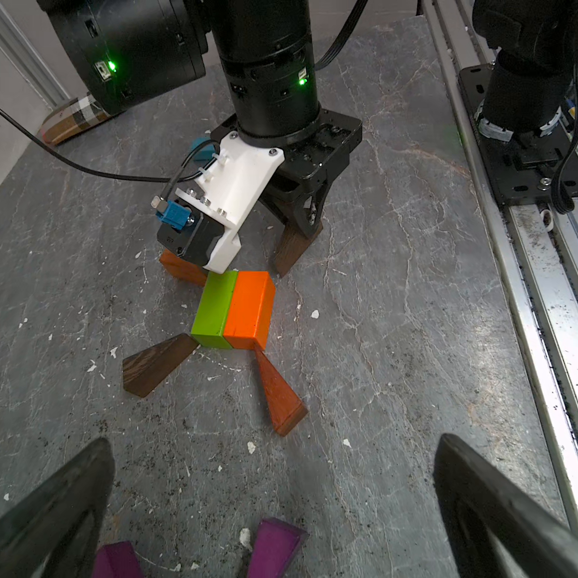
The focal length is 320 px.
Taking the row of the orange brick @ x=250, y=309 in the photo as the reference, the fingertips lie below it.
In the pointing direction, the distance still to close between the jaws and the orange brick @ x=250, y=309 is 0.168 m.
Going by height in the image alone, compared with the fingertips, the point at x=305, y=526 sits lower.
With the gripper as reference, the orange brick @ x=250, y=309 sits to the left.
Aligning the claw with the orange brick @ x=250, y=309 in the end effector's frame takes 0.020 m to the left and 0.059 m down.
